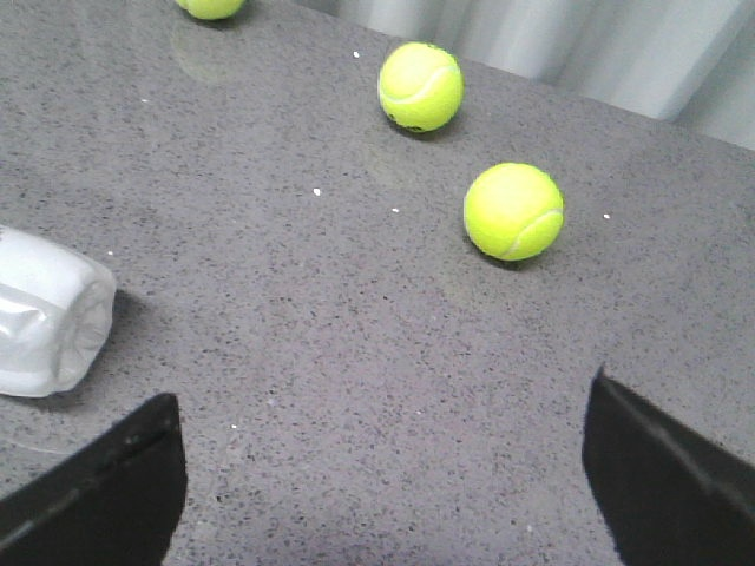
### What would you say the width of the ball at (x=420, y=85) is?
2.6 in

